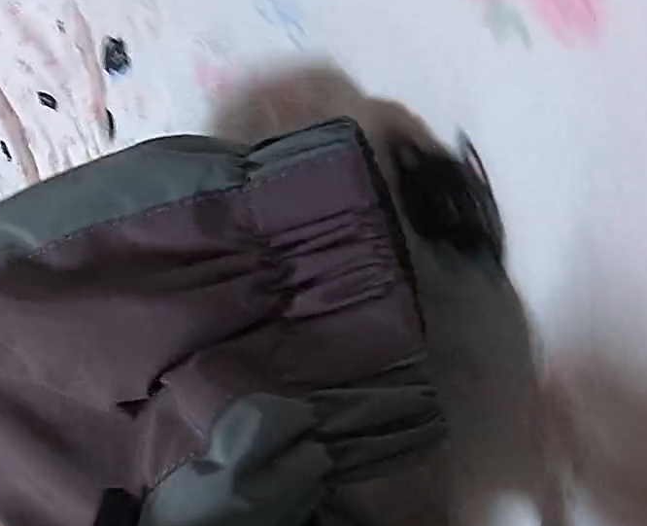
Is the spot at column 87, row 52 or is the spot at column 99, row 0 the farther one from the camera?
spot at column 87, row 52
what is distance of the spot at column 83, row 45 to the camera
Use inches. Round it. Leave out the unit.
16
How much is the distance from the spot at column 83, row 45 to the spot at column 27, row 90 (inches)? Round it. Leave out the unit.
10
Checking: how far is the spot at column 61, row 115 from my camera right now (inches)? Round it. Leave out the unit.
24
Quick one: depth of the spot at column 27, row 90 (inches)? Round it. Leave out the unit.
24
